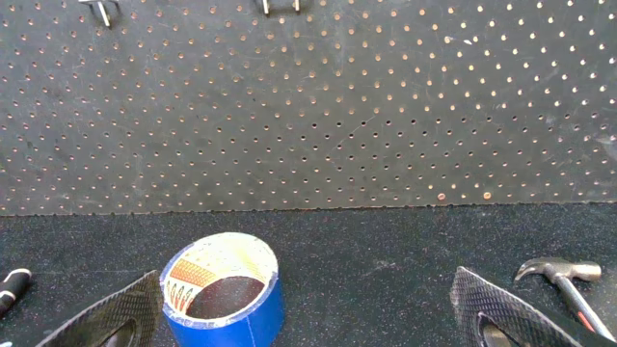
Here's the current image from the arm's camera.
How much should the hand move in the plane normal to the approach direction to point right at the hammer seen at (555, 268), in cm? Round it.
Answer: The sideways and vertical offset from the gripper's axis to the hammer seen at (555, 268) is 21 centimeters to the right and 12 centimeters down.
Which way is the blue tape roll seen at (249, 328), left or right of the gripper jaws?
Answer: My answer: left.
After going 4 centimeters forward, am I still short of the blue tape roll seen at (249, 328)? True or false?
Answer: true
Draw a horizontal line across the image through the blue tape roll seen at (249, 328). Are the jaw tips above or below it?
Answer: The jaw tips appear above the blue tape roll seen at (249, 328) in the image.
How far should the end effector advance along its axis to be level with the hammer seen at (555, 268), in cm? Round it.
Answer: The hammer seen at (555, 268): 13 centimeters.
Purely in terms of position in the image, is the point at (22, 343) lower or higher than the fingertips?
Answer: In the image, the point at (22, 343) appears lower than the fingertips.
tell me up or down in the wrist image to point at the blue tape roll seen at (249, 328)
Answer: Go down to aim at the blue tape roll seen at (249, 328).
